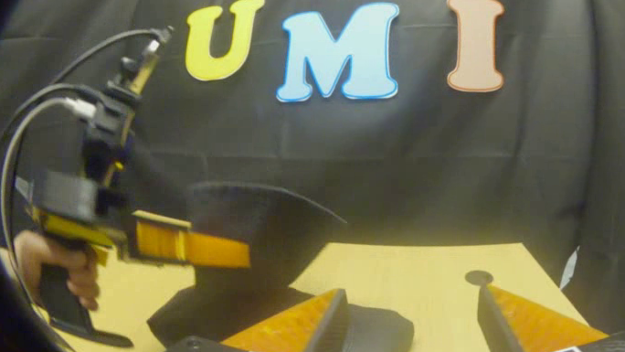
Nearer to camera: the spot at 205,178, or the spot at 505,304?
spot at 505,304
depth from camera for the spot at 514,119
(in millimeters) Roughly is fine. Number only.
601
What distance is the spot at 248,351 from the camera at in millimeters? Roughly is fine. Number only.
86
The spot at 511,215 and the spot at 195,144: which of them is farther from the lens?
spot at 195,144
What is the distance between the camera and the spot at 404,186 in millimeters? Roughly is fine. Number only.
736
